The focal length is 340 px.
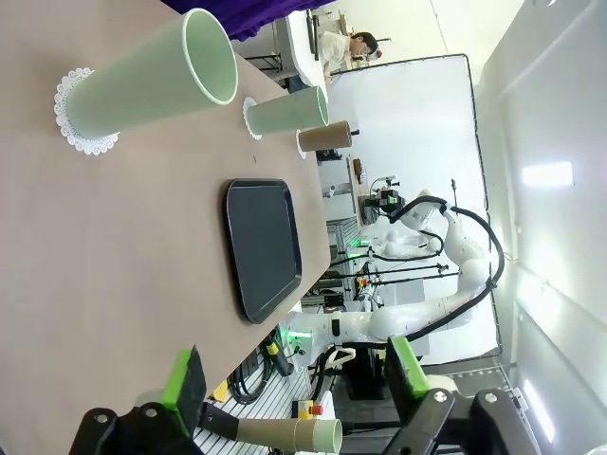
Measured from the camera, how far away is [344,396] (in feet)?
11.562

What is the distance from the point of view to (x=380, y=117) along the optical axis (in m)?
3.410

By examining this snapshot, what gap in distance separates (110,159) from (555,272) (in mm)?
3640

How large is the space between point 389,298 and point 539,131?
7.424 feet

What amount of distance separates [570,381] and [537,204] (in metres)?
1.852

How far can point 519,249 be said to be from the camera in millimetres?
3551

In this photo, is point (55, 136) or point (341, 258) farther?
point (341, 258)

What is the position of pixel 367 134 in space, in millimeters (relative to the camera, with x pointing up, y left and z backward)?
(1023, -691, -3473)

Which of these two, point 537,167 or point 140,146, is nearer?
point 140,146

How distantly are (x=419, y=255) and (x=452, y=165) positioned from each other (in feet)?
4.730

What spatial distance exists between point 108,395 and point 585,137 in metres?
3.153

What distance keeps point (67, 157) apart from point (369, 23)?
14.961 ft

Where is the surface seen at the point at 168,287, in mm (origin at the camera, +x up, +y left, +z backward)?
(-71, 167, -407)

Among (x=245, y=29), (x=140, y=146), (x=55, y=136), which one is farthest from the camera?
(x=245, y=29)

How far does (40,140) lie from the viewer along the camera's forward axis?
24.1cm

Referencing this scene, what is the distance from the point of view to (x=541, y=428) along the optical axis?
2562 millimetres

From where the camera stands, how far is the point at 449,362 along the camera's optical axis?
3.523 meters

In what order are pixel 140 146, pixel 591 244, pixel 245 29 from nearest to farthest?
pixel 140 146 → pixel 245 29 → pixel 591 244

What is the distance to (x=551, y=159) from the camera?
2.625 m

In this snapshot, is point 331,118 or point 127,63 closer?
point 127,63

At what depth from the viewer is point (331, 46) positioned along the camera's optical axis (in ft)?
8.496

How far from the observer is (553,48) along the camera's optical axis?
214.8 cm

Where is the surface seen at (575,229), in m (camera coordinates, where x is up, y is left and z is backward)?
(0.014, -2.396, -2.334)
